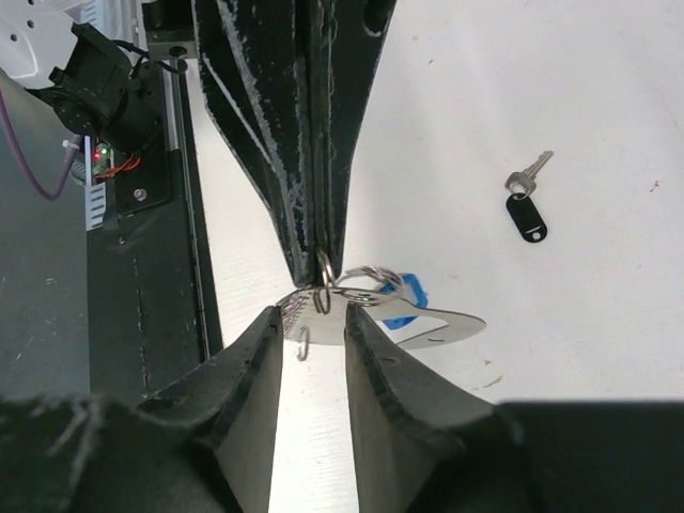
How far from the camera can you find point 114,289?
0.487m

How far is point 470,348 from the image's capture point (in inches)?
15.59

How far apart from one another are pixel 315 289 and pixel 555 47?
0.426 m

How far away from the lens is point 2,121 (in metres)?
0.598

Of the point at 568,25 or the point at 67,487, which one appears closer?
the point at 67,487

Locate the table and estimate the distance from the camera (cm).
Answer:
[634, 97], 42.5 cm

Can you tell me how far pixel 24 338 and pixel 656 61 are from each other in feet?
2.297

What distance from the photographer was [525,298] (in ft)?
1.305

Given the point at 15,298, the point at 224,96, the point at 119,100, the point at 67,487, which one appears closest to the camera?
the point at 67,487

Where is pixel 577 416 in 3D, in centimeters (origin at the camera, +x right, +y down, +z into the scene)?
(1.7, 1.1, 3.3)

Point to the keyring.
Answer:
(449, 319)

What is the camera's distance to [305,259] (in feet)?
0.471

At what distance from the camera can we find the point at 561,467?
3.1 cm

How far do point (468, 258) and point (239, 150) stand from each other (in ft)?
0.980

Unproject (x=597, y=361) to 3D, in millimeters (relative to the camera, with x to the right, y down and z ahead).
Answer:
(202, 83, 374)

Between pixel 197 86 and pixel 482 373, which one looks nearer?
pixel 482 373

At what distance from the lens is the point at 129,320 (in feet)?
1.553

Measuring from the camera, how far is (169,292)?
1.549ft

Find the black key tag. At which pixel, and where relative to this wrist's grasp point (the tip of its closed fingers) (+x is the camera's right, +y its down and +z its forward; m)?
[528, 220], offset (0.172, -0.050, 0.262)

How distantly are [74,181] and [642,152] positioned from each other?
60.1 cm
